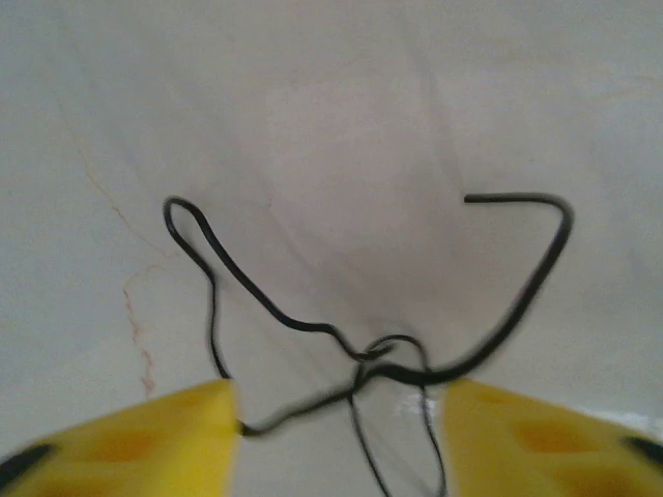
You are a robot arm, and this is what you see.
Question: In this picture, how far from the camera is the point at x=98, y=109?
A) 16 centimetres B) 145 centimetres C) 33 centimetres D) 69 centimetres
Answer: A

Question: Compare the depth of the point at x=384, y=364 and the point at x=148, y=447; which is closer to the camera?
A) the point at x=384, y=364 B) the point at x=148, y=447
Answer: B

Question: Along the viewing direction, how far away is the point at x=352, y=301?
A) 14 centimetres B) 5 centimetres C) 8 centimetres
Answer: A

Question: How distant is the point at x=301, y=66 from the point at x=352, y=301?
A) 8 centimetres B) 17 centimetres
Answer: A

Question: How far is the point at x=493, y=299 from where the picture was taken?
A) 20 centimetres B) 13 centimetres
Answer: B

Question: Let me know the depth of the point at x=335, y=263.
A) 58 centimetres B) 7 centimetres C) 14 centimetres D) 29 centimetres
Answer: C

